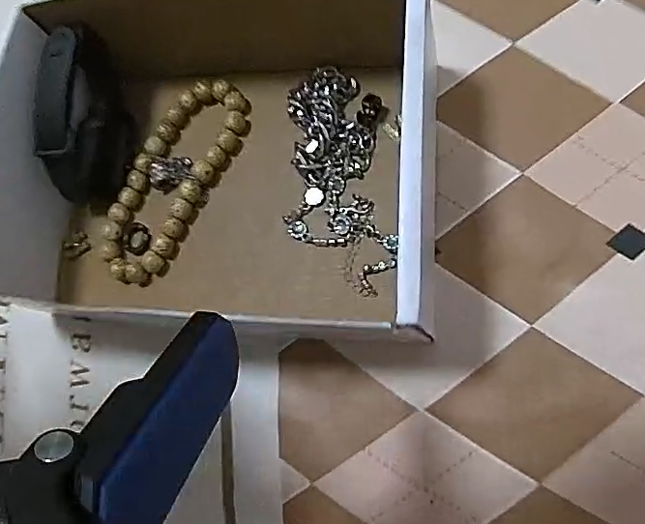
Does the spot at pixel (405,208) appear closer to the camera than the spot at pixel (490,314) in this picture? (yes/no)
yes

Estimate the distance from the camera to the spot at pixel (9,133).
8.8 in

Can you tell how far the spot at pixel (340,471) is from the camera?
8.6 in

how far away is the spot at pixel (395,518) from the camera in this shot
8.3 in

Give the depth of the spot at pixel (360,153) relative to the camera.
9.4 in

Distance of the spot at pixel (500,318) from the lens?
8.4 in

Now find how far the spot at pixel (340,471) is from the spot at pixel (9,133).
7.4 in

